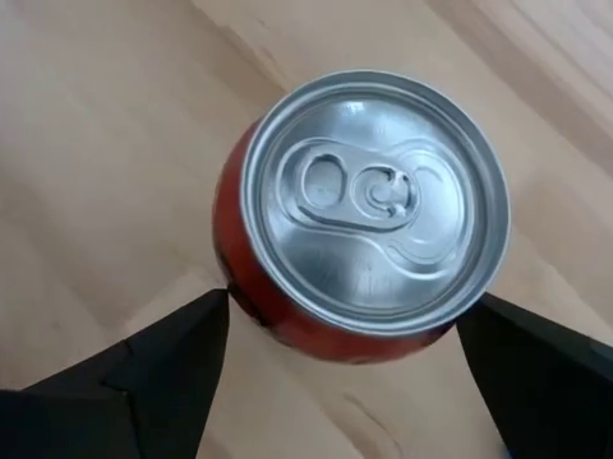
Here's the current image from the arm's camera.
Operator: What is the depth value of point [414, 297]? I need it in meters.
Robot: 0.078 m.
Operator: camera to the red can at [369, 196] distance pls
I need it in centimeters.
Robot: 8.1 cm.
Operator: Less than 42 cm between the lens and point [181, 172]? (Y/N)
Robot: Y.
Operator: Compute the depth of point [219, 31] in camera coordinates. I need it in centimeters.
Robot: 22.5 cm.
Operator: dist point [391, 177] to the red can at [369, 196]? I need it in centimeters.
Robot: 0.6 cm.
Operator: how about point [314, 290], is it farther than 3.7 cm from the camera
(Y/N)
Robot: Y.
